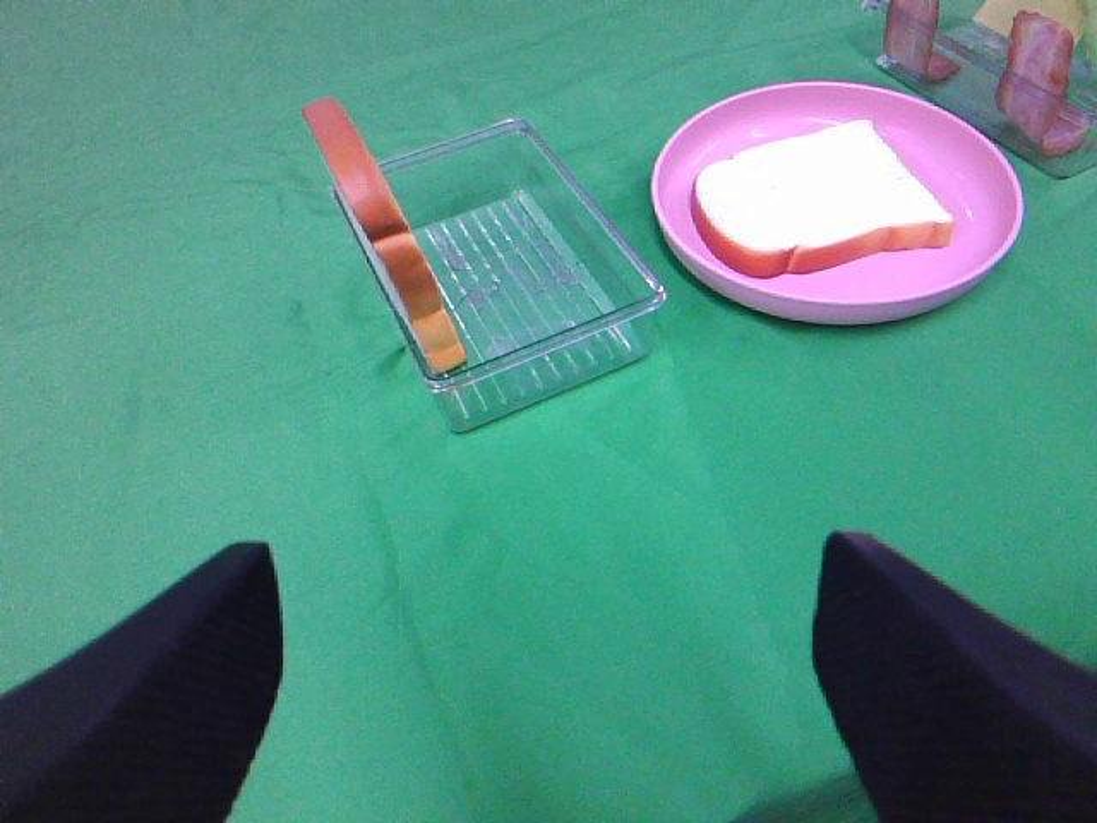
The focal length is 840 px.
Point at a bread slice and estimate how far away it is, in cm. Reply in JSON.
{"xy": [825, 198], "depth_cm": 50.8}
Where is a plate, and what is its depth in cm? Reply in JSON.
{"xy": [881, 287], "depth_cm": 48.5}
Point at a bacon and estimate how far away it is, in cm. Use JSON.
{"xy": [1031, 95], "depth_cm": 52.9}
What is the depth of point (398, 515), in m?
0.417
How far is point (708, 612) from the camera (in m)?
0.371
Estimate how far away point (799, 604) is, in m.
0.371
